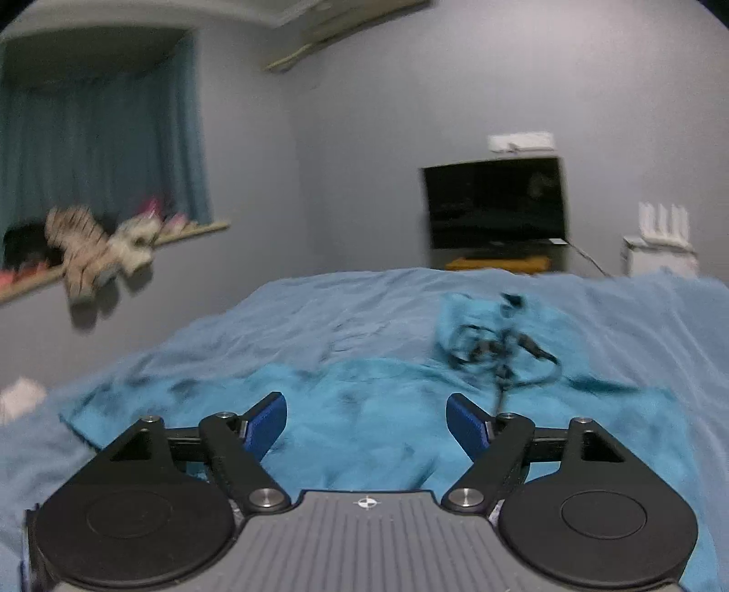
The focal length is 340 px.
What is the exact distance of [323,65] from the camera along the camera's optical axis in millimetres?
2601

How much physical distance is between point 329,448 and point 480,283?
96.8cm

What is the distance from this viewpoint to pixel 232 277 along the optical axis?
2593mm

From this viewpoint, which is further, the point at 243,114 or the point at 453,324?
the point at 243,114

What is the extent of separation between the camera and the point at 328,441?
0.537m

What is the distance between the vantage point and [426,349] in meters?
0.829

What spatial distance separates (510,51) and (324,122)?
175.7cm

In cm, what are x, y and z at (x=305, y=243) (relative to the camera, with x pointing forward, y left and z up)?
(317.2, 55.0, 70.8)

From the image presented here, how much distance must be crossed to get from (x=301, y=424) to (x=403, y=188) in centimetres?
226.9

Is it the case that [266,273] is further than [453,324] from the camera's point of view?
Yes

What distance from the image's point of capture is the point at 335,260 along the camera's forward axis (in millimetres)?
3045

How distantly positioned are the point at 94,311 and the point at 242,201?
1.487m

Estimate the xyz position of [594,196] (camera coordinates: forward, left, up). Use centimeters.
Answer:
(167.3, -143.0, 76.0)

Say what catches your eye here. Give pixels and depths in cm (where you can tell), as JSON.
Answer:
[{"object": "TV", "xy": [495, 205], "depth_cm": 199.7}, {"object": "small emblem", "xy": [366, 502]}]

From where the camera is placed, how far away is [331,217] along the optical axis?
2.970 m

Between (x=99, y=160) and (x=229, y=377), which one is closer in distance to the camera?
(x=229, y=377)

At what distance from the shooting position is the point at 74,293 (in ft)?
5.115

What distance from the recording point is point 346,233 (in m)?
2.907
